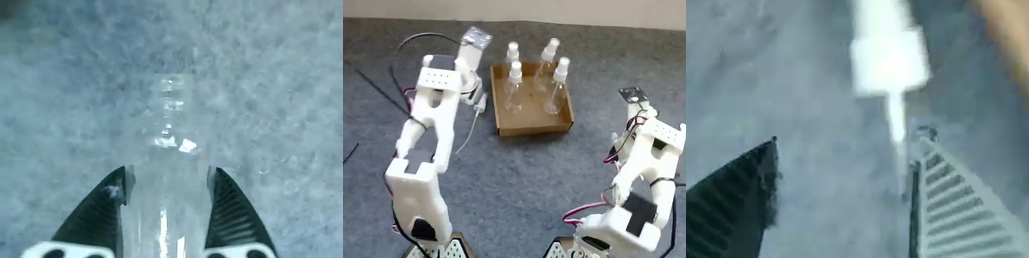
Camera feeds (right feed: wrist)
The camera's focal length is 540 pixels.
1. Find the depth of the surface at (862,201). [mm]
195 millimeters
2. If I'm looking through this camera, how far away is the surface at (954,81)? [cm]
18 centimeters
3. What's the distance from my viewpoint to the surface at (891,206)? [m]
0.19 meters
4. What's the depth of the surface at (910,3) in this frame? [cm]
18 centimeters
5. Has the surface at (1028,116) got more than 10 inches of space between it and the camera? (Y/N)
N
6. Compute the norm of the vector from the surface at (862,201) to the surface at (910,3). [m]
0.07 meters
